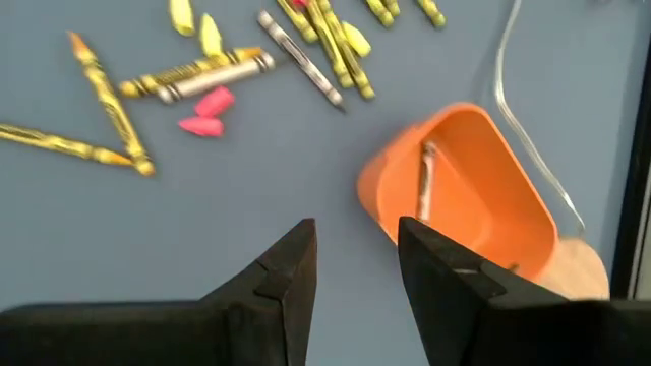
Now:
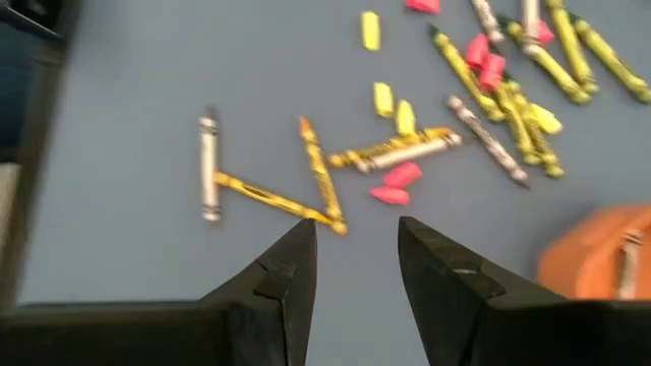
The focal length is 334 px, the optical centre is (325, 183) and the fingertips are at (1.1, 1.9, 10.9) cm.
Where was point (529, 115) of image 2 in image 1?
[341, 35]
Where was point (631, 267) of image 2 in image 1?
[428, 176]
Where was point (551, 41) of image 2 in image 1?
out of view
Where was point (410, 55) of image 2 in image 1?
out of view
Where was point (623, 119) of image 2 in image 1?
[423, 42]
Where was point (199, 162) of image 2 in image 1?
out of view
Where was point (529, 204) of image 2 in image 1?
[346, 127]
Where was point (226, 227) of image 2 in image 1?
out of view
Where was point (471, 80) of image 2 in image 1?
out of view
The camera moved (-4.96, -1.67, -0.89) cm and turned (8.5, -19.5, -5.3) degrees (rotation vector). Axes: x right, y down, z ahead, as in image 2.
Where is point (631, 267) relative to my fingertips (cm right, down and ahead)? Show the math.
In image 1: (428, 176)
Lens distortion: small
Corrected for the turn = (428, 176) rotated by (-8.5, 19.5, 5.3) degrees = (573, 247)
Parallax in x = 573 − 631 = -58 px
Pixels from centre = 573 − 325 = 248 px
Depth = (focal length × move right − pixels from centre × move ahead) / parallax = (334 × (-4.96) − 248 × (-0.89)) / (-58) = (-1656.64 − (-220.72)) / (-58) = -1435.92 / (-58) = 24.8 cm
Right of the camera ≈ 23.0 cm
Down from the camera ≈ 6.4 cm
From the fingertips = (right, down, depth) − fingertips = (23.0, 6.4, 24.8) − (1.1, 1.9, 10.9) = (21.9, 4.5, 13.9) cm
Is that point where the fingertips would close? no
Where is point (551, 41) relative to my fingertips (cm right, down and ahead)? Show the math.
In image 1: out of view, so can't triangulate
Depth ≈ 25.2 cm
Right of the camera ≈ 17.3 cm
Down from the camera ≈ -10.9 cm
From the fingertips = (right, down, depth) − fingertips = (17.3, -10.9, 25.2) − (1.1, 1.9, 10.9) = (16.2, -12.8, 14.3) cm
Is that point where the fingertips would close? no
